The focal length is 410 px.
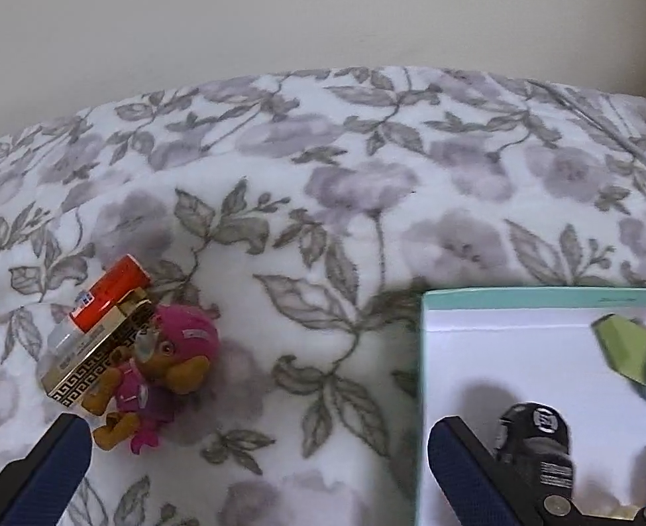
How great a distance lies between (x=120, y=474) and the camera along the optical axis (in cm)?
16.6

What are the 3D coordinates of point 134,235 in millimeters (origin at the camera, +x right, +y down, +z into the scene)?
(-123, -20, 250)

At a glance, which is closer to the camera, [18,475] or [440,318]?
[18,475]

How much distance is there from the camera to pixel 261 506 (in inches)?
6.18

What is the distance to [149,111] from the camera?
34.2 cm

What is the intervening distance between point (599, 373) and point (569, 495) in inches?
3.44

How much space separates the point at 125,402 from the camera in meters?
0.17

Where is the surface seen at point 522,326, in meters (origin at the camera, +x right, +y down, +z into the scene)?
(0.103, 0.030, 0.189)

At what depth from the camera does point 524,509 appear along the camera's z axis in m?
0.07

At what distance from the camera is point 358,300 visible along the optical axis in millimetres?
211

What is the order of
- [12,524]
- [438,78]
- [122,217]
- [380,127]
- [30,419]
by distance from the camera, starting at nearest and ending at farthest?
[12,524], [30,419], [122,217], [380,127], [438,78]

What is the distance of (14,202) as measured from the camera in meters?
0.30

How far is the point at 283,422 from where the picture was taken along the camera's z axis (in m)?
0.18

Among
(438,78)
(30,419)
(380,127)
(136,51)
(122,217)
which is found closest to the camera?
(30,419)

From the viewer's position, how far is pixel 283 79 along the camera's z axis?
0.34 m

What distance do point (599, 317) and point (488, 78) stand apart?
0.756 ft

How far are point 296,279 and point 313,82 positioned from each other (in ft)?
0.65

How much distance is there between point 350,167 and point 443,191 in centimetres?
6.2

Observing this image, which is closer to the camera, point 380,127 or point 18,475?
point 18,475

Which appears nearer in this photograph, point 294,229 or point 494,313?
point 494,313

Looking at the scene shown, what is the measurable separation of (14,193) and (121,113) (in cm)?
13.4

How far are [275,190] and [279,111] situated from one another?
9.1 cm

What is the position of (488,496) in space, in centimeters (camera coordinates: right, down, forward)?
(3.8, 4.9, 7.3)
